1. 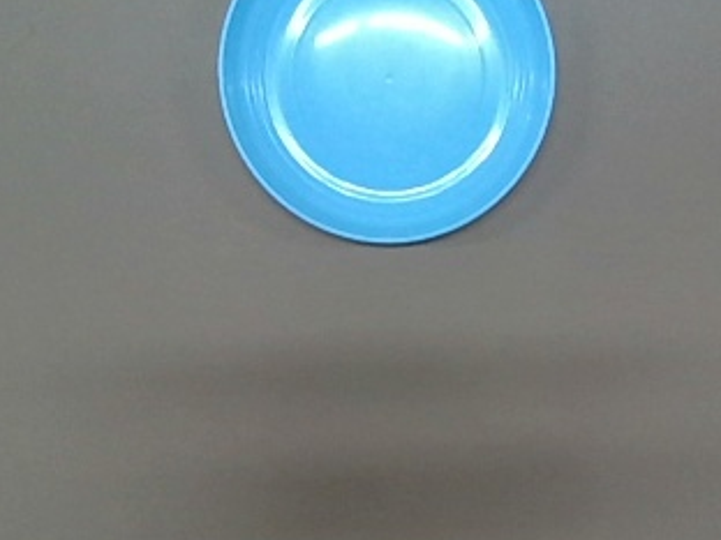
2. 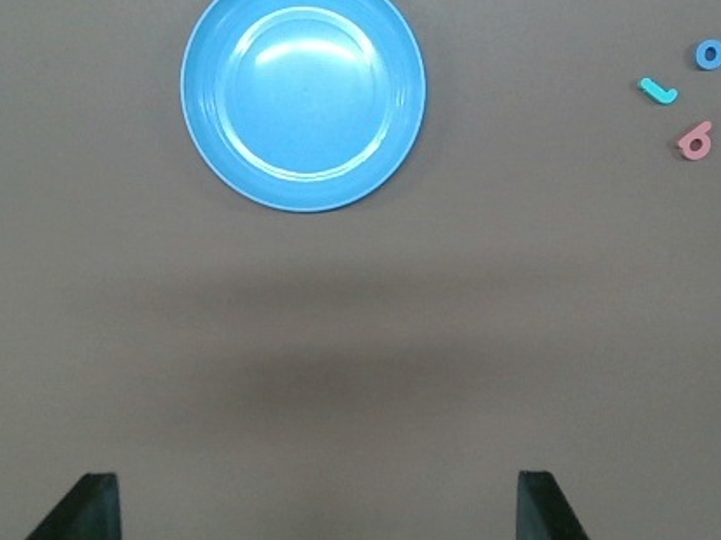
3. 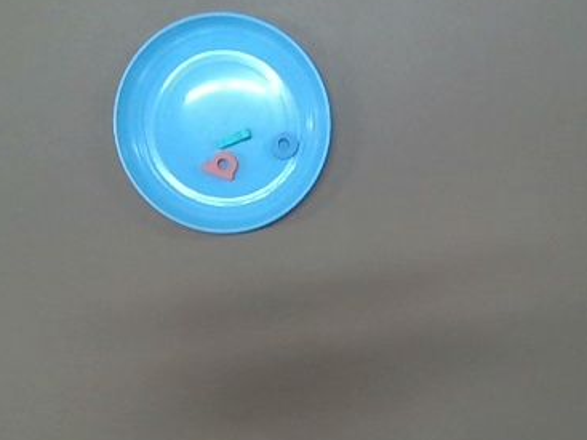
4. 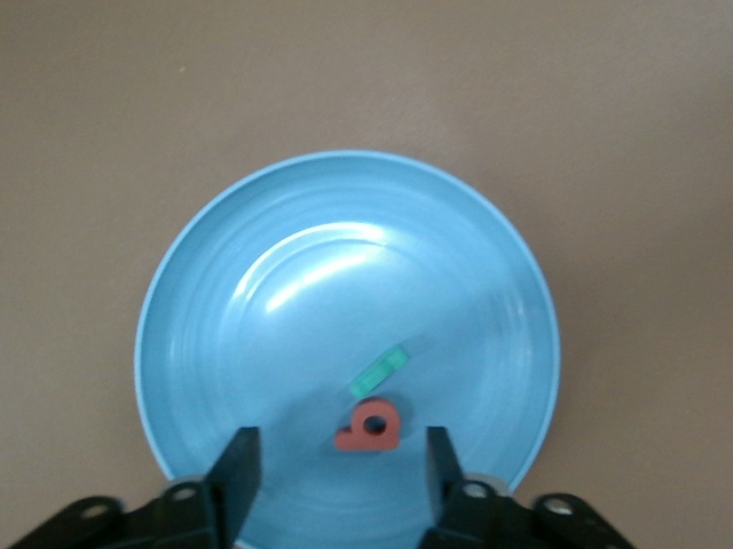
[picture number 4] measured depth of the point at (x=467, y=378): 231 millimetres
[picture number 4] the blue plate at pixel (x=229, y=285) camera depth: 222 millimetres
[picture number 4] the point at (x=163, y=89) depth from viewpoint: 227 millimetres
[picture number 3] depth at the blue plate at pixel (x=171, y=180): 595 millimetres
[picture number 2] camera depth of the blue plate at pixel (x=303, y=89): 558 millimetres
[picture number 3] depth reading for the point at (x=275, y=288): 611 millimetres
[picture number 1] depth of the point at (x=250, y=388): 592 millimetres
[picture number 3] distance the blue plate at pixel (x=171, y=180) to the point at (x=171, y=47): 122 millimetres
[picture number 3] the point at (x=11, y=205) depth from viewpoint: 605 millimetres
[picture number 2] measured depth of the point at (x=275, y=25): 544 millimetres
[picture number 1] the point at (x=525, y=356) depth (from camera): 577 millimetres
